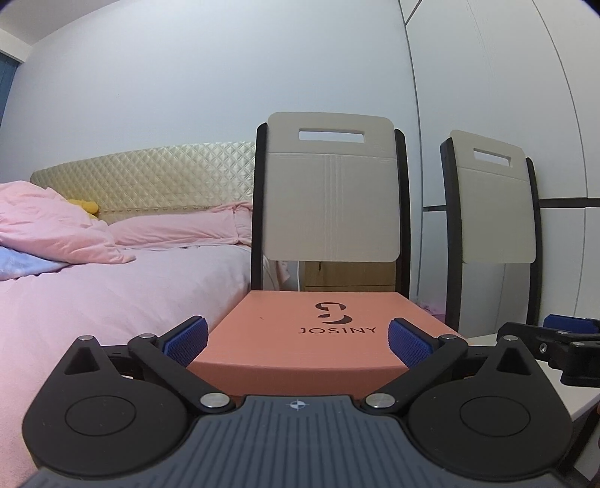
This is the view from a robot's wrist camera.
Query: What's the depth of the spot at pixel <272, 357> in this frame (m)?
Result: 0.254 m
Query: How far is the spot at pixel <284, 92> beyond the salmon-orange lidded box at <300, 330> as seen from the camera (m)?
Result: 1.044 m
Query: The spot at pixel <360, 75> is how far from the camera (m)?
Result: 1.374 m
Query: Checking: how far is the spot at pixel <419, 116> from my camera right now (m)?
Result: 1.396 m
